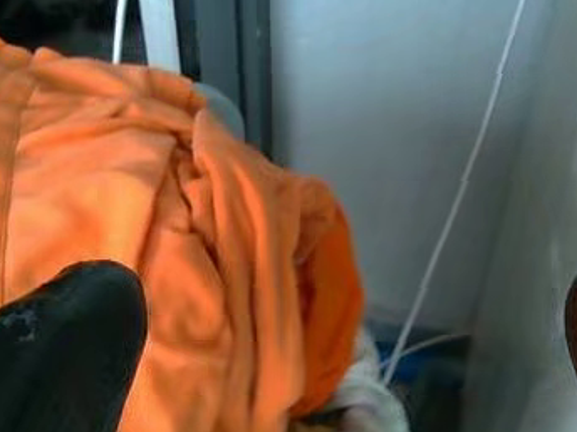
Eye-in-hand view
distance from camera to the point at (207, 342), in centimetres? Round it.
Roughly 23 centimetres.

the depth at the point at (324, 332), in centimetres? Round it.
It's 30 centimetres away.

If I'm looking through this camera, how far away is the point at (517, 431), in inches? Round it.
About 16 inches from the camera.

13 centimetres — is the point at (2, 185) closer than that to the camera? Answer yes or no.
No

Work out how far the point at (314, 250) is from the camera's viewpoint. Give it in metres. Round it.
Somewhere near 0.30 metres.

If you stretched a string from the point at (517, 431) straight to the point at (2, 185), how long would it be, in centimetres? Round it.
Somewhere around 32 centimetres.

